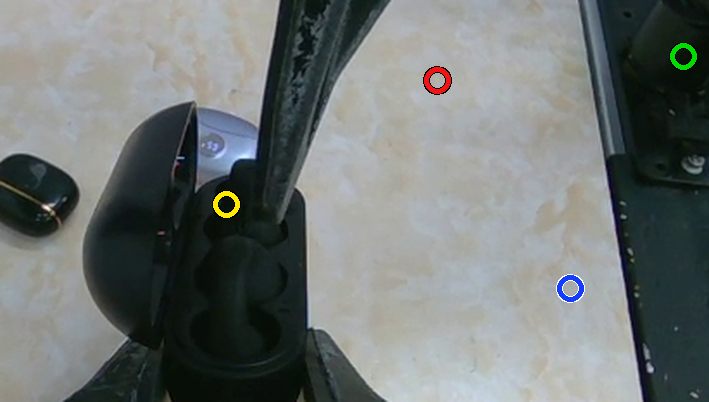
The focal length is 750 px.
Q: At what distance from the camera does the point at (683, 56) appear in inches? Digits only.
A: 20.7
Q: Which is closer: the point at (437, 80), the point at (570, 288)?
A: point at (570, 288)
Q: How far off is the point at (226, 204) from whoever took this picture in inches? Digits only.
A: 5.5
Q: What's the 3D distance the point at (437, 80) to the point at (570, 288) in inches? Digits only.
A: 6.7
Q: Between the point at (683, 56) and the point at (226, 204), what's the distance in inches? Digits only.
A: 18.1
